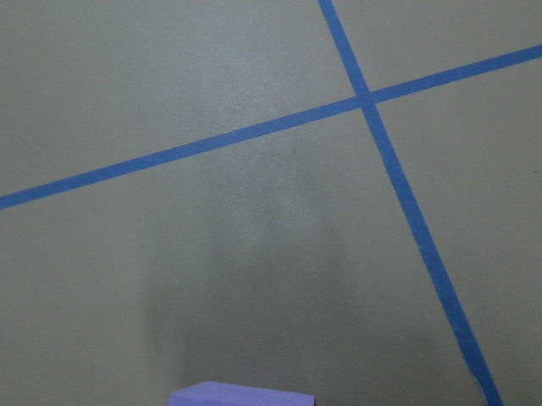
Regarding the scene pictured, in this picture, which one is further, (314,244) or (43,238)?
(43,238)

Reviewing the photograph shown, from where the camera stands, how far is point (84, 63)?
311mm

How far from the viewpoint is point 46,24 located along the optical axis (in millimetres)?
331

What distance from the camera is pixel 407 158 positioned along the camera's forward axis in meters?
0.255

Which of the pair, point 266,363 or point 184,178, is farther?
point 184,178

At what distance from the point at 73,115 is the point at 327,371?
254 millimetres

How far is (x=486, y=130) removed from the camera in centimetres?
25.6

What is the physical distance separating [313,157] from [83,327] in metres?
0.181

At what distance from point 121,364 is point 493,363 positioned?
0.687ft

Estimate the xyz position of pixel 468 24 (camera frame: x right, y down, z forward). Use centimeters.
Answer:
(14.5, -13.0, 28.5)

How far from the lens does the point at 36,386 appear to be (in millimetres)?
230

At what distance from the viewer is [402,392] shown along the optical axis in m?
0.210

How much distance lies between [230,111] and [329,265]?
0.130 metres

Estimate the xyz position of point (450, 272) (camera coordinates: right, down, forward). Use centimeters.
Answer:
(10.5, 4.2, 22.8)

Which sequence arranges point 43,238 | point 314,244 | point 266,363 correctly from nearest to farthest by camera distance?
point 266,363 → point 314,244 → point 43,238

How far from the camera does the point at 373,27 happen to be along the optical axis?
293 mm

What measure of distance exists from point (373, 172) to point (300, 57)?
0.105 metres

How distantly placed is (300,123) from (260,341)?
0.145 m

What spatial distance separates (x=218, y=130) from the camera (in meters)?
0.277

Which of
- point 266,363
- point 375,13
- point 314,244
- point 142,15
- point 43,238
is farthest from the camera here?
point 142,15

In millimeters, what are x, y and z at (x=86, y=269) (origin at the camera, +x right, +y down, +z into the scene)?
(-119, 44, 252)

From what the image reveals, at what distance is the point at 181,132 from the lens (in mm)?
280

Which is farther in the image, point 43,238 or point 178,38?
point 178,38
